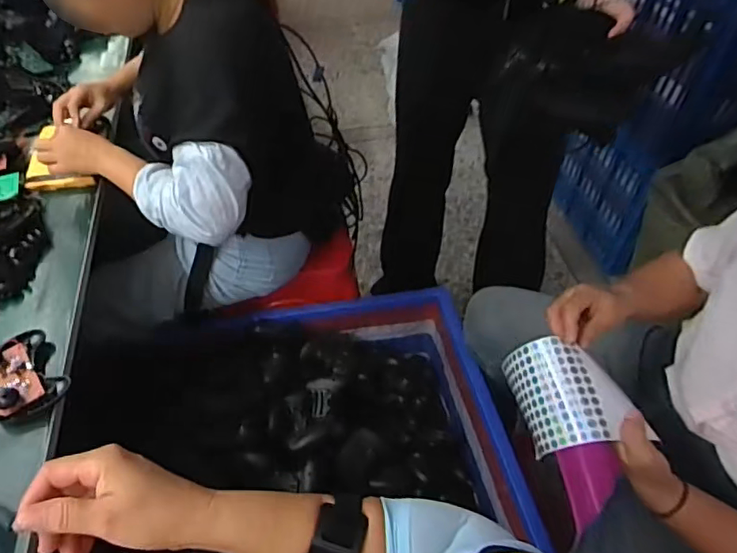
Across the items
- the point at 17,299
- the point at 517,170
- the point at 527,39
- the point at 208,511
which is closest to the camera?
the point at 208,511

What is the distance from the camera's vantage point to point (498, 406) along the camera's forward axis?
1.04 m

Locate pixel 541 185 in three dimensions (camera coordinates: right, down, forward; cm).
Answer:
(35.9, -18.9, 119.2)

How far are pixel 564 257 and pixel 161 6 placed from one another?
166.8 centimetres

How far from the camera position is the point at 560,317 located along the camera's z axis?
27.01 inches

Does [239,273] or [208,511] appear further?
[239,273]

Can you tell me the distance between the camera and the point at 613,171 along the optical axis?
1.77 m

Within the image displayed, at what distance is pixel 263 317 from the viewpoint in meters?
1.13

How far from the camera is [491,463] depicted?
1048mm

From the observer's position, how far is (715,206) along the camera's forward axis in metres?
1.33

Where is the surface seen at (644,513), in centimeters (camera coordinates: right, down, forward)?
(32.2, 27.8, 67.9)

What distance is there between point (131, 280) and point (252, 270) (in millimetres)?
238

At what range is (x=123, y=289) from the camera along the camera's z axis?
1.05 meters

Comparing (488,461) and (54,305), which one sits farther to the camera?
(488,461)

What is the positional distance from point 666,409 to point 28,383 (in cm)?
82.0

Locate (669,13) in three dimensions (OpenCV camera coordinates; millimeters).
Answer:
(716, -631, 1393)

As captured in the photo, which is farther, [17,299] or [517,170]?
[517,170]

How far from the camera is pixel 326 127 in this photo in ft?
3.77

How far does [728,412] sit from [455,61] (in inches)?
29.40

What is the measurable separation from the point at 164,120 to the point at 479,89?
0.59 meters

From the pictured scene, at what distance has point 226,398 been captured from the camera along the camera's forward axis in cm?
99.9

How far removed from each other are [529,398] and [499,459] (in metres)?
0.38

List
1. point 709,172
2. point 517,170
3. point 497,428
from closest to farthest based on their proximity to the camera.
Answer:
point 497,428
point 517,170
point 709,172
